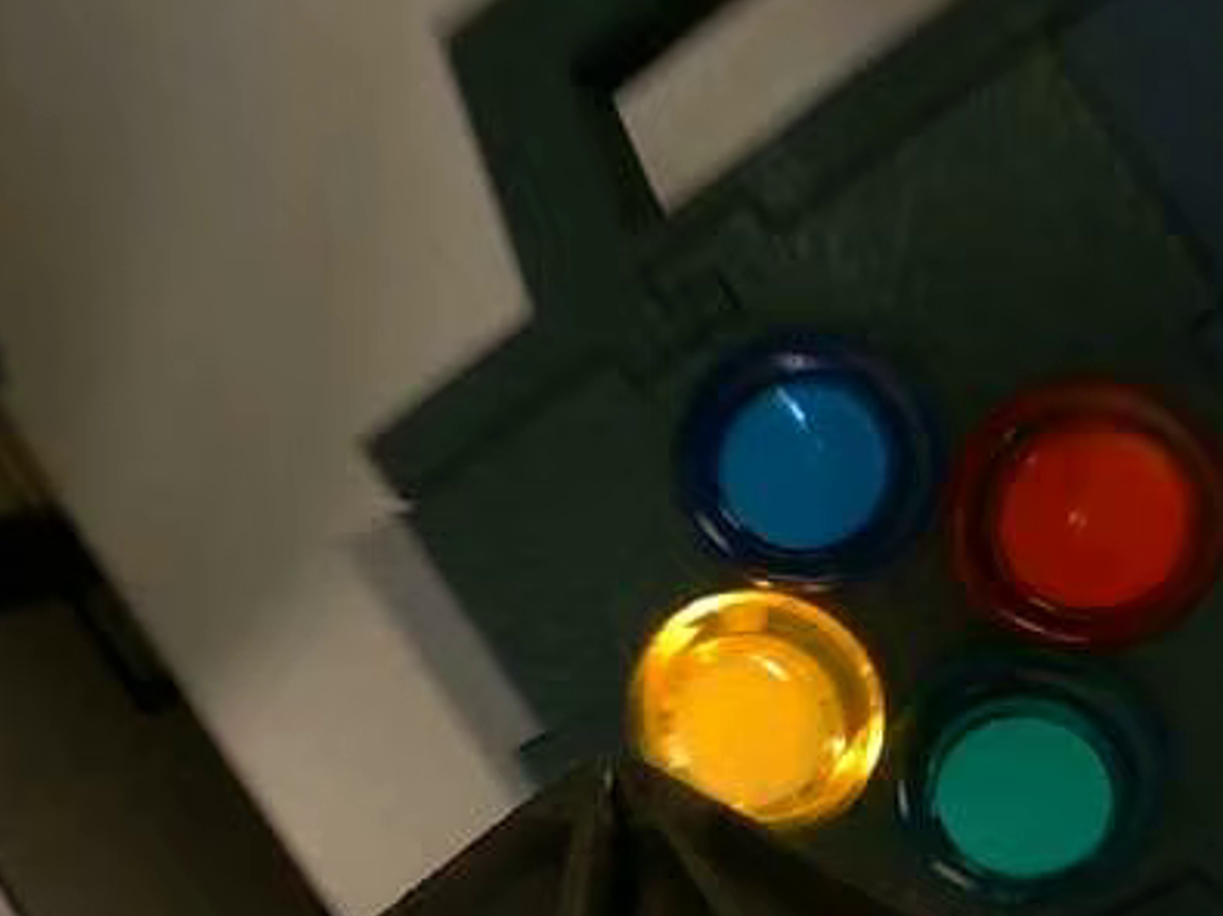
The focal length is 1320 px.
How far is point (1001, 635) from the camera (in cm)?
16.5
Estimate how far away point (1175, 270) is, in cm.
15.2
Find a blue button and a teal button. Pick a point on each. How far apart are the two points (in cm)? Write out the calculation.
Blue button: at (803, 450), depth ≈ 16.4 cm
Teal button: at (1023, 796), depth ≈ 15.9 cm
Gap across the image ≈ 5.0 cm
Depth gap = 16.4 - 15.9 = 0.5 cm
Straight-line distance = √(gap across the image² + depth gap²) = √(5.0² + 0.5²) = 5.0 cm
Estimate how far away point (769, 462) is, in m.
0.165
